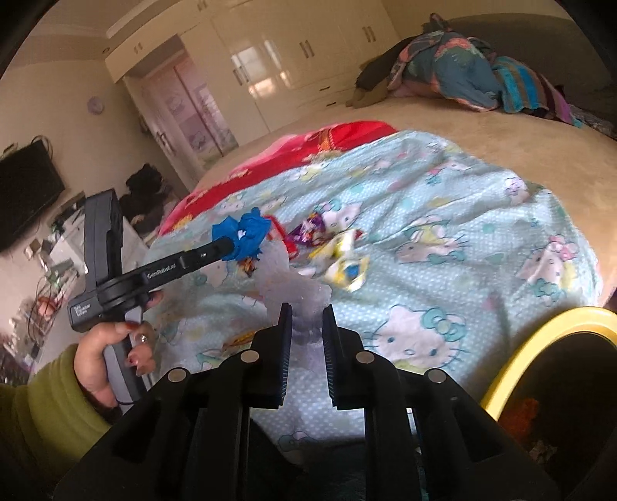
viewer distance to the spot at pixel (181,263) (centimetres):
17.7
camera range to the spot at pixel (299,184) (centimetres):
56.6
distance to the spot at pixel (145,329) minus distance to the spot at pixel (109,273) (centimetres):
3.0
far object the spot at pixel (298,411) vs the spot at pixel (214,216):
spot at pixel (214,216)
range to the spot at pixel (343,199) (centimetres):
42.9
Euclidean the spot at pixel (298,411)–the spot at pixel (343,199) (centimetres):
35.6
